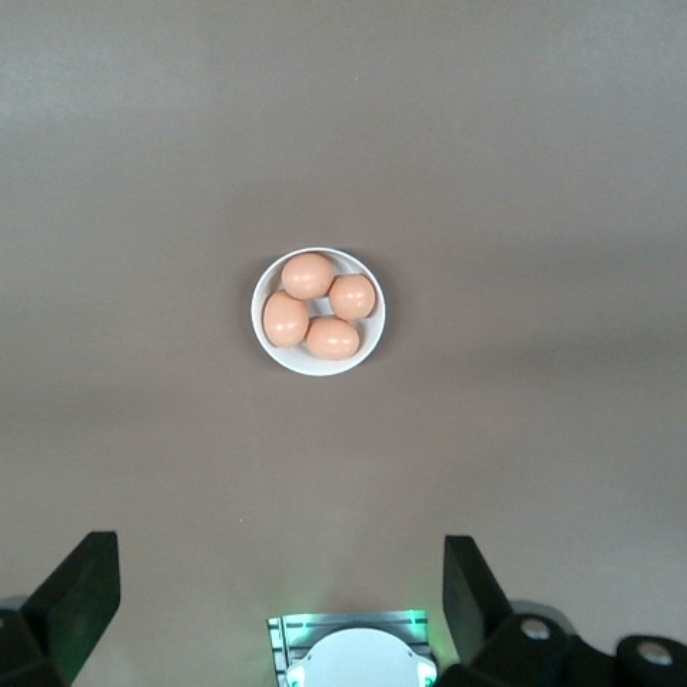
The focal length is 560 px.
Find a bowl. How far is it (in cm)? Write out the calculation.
Position in the image: (295, 358)
Edges: (251, 312), (384, 312)
Apparent span = 384 - 251 = 133 px
Real span: about 12.0 cm
Depth = focal length * real span / apparent span = 560 * 12.0 / 133 = 50.5 cm
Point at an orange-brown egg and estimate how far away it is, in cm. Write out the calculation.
Position in the image: (334, 339)
Edges: (307, 338), (358, 338)
Apparent span = 358 - 307 = 51 px
Real span: about 4.7 cm
Depth = focal length * real span / apparent span = 560 * 4.7 / 51 = 51.6 cm
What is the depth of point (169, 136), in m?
0.491
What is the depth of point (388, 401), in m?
0.572
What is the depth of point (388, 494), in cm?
61.1
